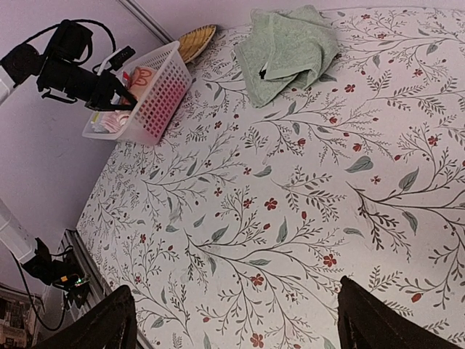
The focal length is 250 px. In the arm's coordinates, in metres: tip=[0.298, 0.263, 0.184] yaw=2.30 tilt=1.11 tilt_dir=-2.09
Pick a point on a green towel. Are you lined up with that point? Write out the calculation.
Green towel: at (296, 43)
Where the gripper would land, going straight down: (329, 300)
Error right in the picture ~ 0.044 m, after correcting for the viewing angle (in raw pixels, the point is left of the landing spot)
Error up in the picture ~ 0.367 m
Picture right, in the arm's axes = (cos(yaw), sin(yaw)) = (cos(2.30), sin(2.30)) = (-0.666, 0.746)
Picture up, in the arm's axes = (-sin(yaw), cos(yaw)) = (-0.746, -0.666)
Move = error right * picture right + error up * picture up = 0.044 * (-0.666, 0.746) + 0.367 * (-0.746, -0.666) = (-0.303, -0.212) m
Target = tip + move = (0.298, 0.263) + (-0.303, -0.212) = (-0.005, 0.051) m
Distance to move = sqrt((-0.303)**2 + (-0.212)**2) = 0.370 m
Lined up (within 0.02 m)? 0.370 >= 0.02, so no
